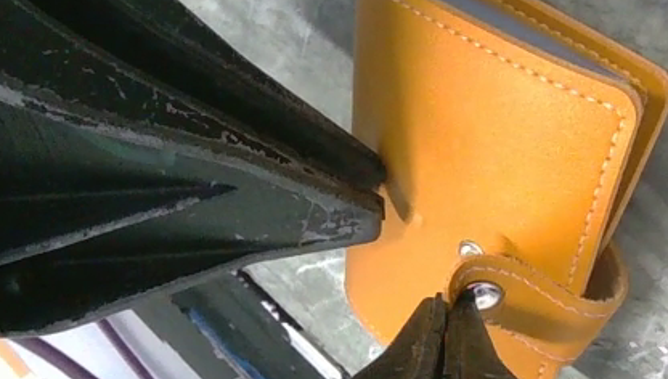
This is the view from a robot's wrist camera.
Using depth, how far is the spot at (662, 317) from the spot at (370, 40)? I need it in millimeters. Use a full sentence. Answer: As the crow flies, the spot at (662, 317) to the spot at (370, 40) is 91 millimeters.
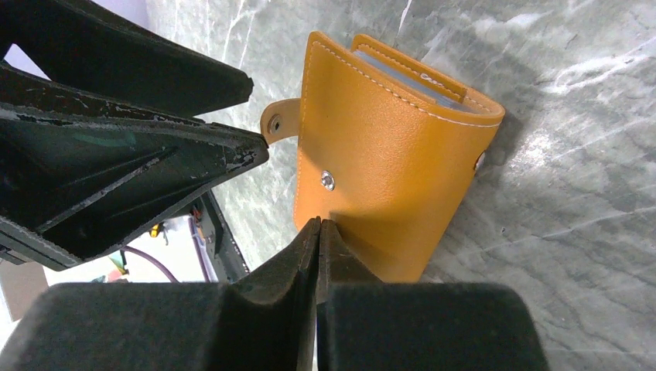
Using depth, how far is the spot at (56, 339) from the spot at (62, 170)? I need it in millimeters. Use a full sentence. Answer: As the crow flies, the spot at (56, 339) to the spot at (62, 170) is 107 millimeters.
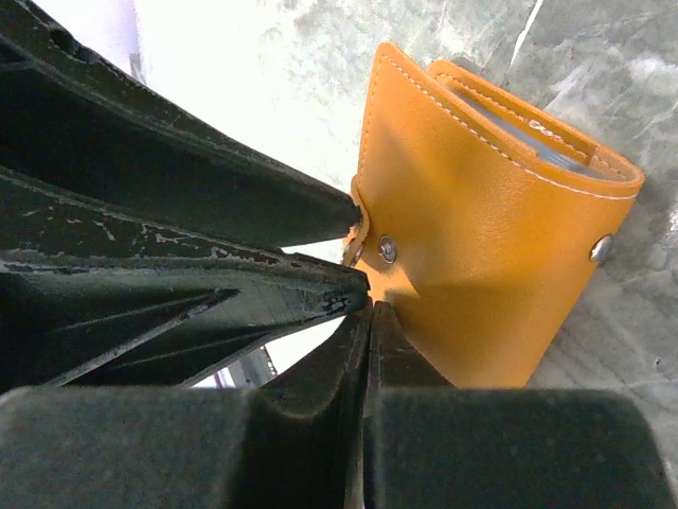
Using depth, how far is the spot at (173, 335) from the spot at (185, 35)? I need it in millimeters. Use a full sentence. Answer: As the crow flies, the spot at (173, 335) to the spot at (185, 35) is 334 millimeters.
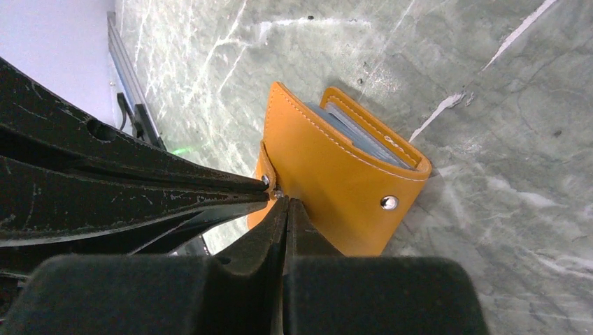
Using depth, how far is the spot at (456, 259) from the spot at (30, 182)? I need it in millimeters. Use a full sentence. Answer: As the crow flies, the spot at (456, 259) to the spot at (30, 182) is 138 millimeters.
